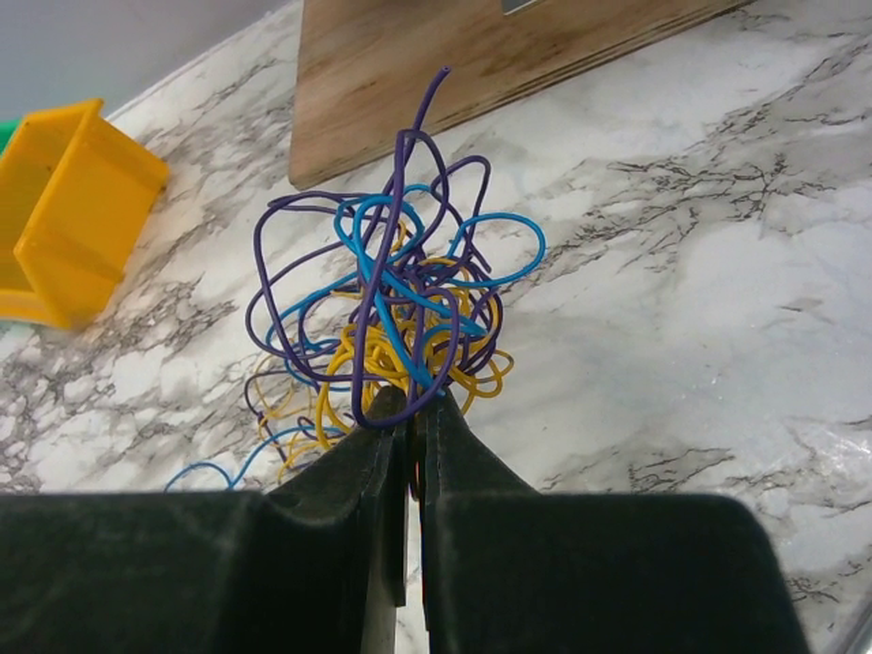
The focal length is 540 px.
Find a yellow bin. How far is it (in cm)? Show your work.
Position in the image: (79, 184)
Opposite edges: (16, 317), (105, 121)
Size in pixels = sqrt((105 - 16)^2 + (317 - 121)^2) = 215 px
Actual size: about 17.7 cm
Depth = focal length * actual size / size in pixels = 540 * 17.7 / 215 = 44.5 cm
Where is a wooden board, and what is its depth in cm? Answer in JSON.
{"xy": [371, 53], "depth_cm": 39.0}
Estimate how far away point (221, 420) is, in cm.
33.4
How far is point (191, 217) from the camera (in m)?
0.440
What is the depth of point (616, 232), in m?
0.262
